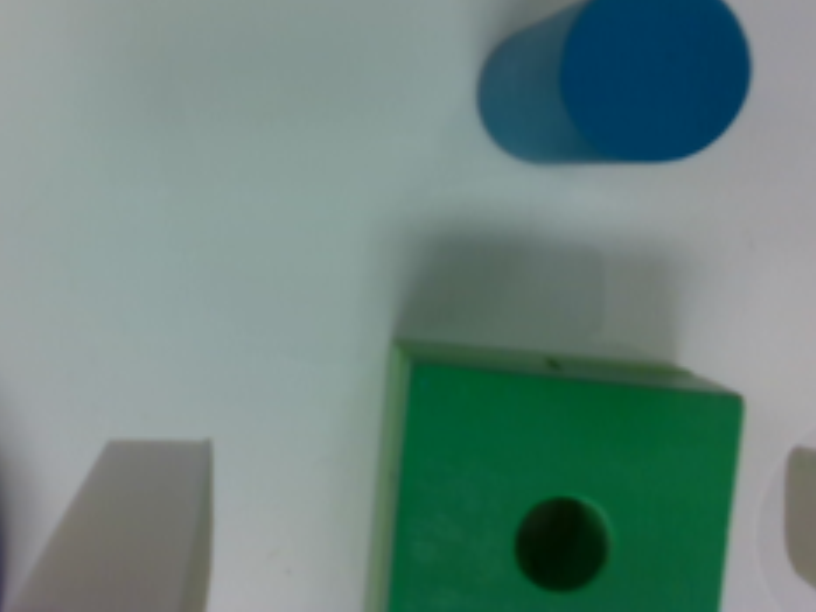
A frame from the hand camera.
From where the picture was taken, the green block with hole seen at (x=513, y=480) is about 193 millimeters away.
